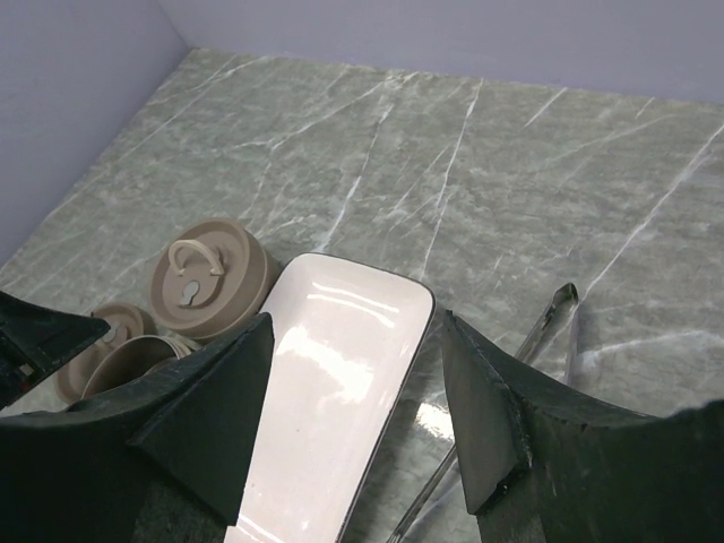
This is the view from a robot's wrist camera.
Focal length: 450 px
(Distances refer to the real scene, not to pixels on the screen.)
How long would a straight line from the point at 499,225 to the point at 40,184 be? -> 67.3 centimeters
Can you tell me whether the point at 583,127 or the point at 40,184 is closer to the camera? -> the point at 583,127
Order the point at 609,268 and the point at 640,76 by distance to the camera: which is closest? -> the point at 609,268
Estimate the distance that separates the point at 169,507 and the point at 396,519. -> 28.5 centimeters
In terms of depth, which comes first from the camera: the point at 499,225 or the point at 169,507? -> the point at 169,507
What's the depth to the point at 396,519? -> 31.8 centimeters
